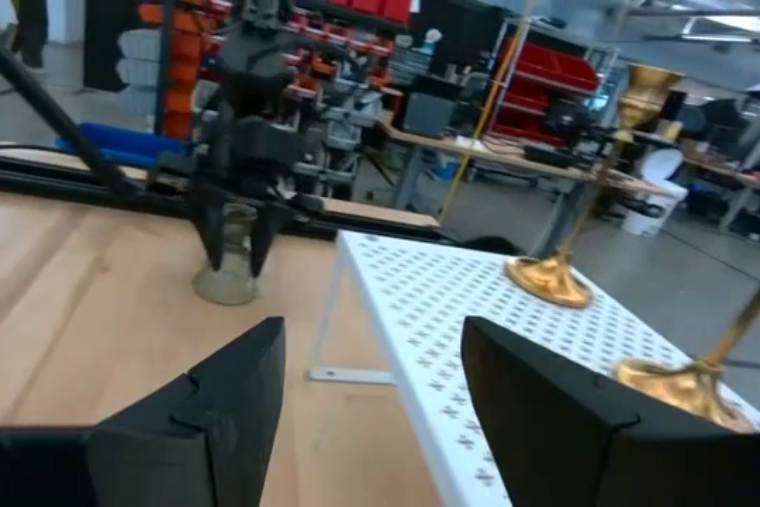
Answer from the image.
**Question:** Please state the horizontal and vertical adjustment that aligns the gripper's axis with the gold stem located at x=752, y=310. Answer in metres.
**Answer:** To center the gold stem located at x=752, y=310 on the tool axis, the gripper moves 0.195 m right and 0.046 m down.

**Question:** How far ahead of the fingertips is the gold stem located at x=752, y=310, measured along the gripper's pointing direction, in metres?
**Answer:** 0.099 m along the approach axis.

